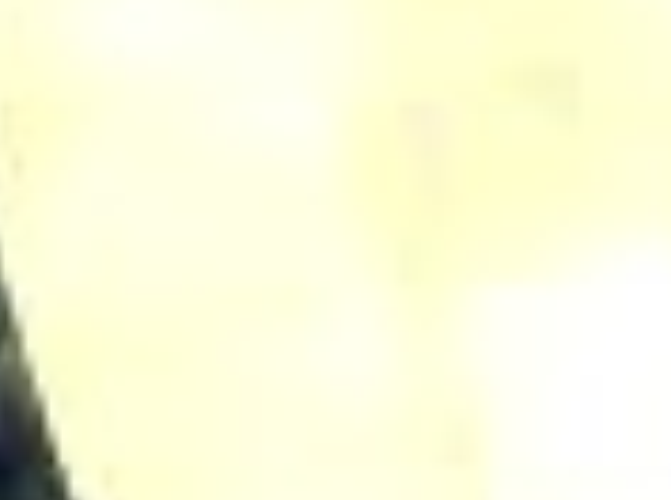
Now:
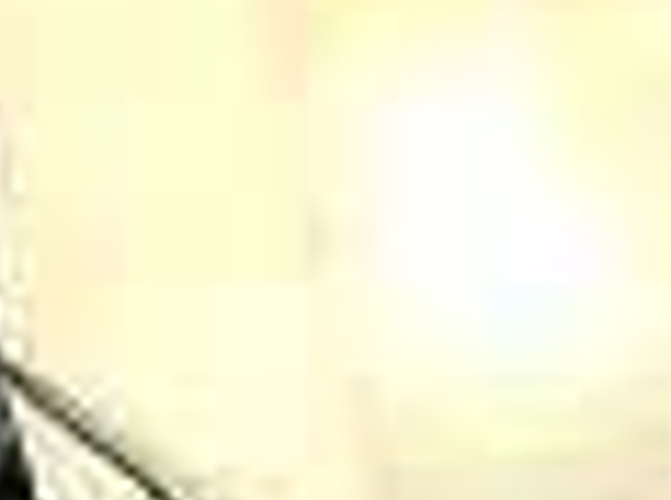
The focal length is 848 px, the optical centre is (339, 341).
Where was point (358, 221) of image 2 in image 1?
out of view
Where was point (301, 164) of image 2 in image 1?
out of view
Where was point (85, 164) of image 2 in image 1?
out of view
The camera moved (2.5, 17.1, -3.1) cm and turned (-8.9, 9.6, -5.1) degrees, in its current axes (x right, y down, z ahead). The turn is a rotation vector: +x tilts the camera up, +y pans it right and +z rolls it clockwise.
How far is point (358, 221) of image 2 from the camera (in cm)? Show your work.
Match in image 1: out of view, so can't triangulate
Estimated depth ~ 28.8 cm
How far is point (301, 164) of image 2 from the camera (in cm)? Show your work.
Match in image 1: out of view, so can't triangulate
Estimated depth ~ 29.2 cm
